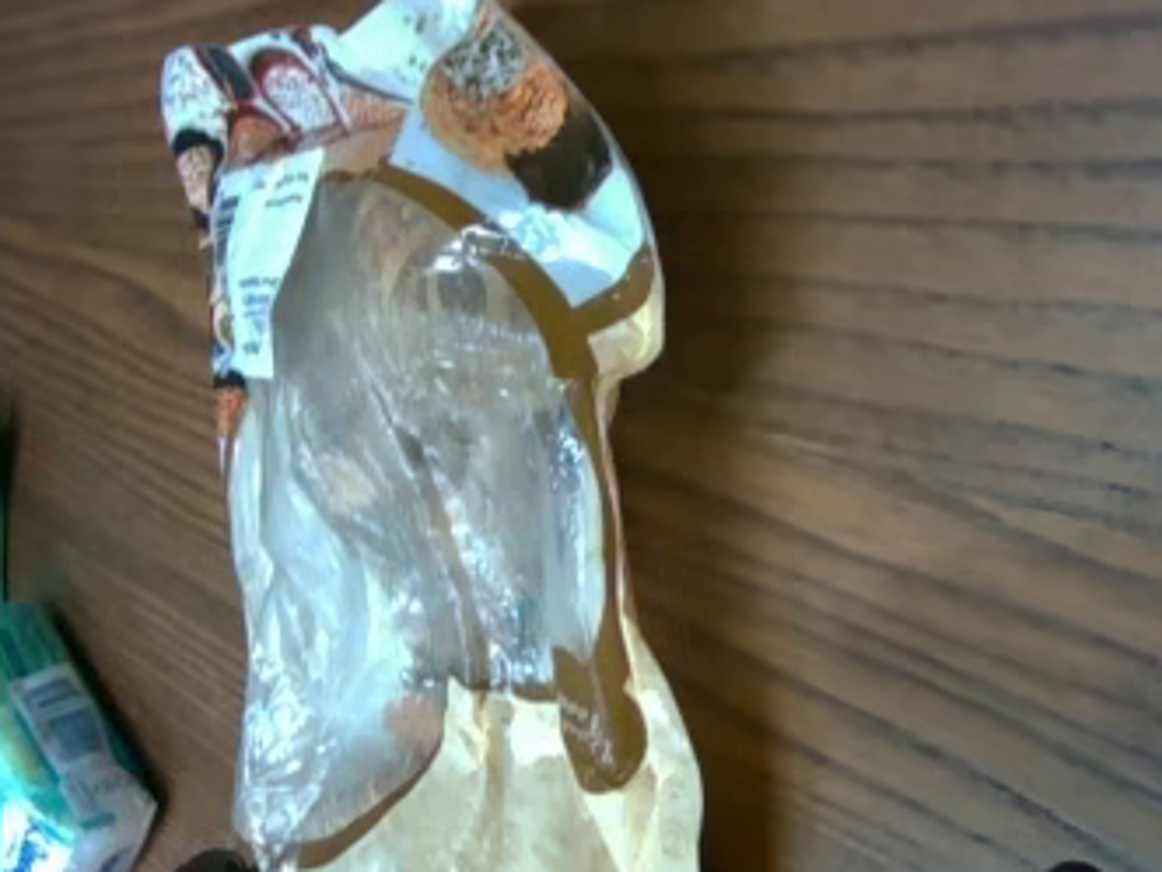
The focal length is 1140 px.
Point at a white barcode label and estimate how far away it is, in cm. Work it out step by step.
Location: (267, 194)
Endpoints: (231, 347), (272, 162)
Size in the image = √((272 - 231)² + (347 - 162)²) = 189 px
Real size ≈ 3.3 cm
Depth = focal length × real size / size in the image = 1140 × 3.3 / 189 = 19.9 cm
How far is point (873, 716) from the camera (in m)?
0.166
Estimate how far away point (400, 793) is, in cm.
19.6
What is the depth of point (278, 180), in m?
0.189
